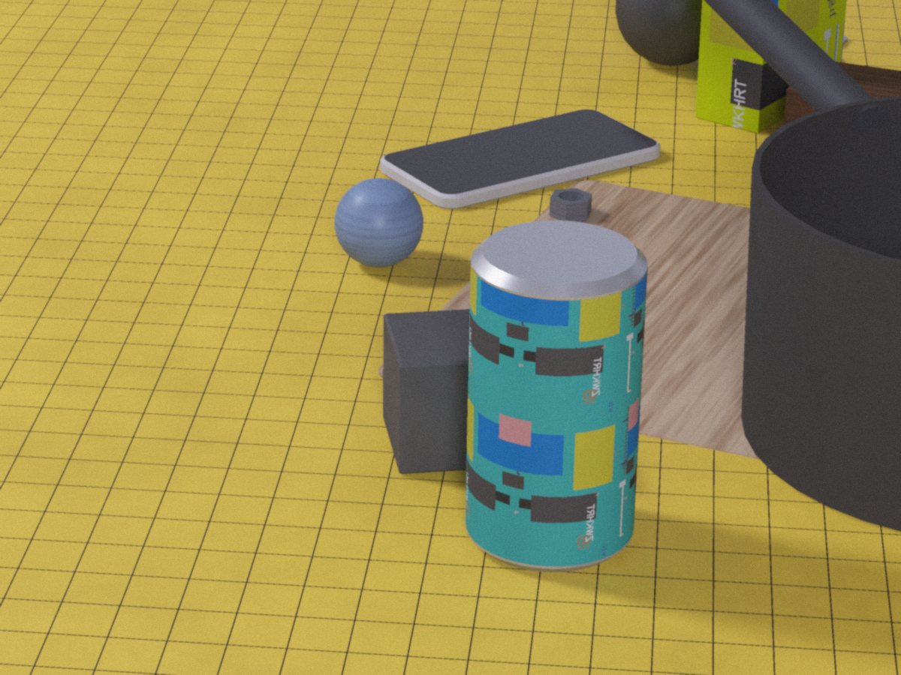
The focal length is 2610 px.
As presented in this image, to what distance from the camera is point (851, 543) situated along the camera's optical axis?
102.5 cm

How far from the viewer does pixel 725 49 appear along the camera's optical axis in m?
1.415

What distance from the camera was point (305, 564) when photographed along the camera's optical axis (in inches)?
39.52

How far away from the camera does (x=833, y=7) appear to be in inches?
57.37

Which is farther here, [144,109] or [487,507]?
[144,109]

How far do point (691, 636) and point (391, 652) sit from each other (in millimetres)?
111

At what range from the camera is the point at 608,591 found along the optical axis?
0.989 m

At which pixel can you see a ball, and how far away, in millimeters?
(378, 223), 1229 millimeters

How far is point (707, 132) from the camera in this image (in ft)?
4.672

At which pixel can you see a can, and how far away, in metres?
(554, 394), 0.963 metres

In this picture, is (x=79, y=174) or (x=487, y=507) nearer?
(x=487, y=507)

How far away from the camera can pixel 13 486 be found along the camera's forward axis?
1.056 meters

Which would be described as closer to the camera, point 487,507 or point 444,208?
point 487,507

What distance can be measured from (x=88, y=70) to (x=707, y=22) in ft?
1.169

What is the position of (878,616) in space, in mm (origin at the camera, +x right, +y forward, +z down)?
(160, 976, 104)

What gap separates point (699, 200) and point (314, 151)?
20.9cm

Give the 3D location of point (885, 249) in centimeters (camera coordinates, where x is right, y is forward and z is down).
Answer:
(19.5, 117.3, -4.0)

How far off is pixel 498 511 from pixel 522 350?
7.1 centimetres

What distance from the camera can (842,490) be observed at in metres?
1.041
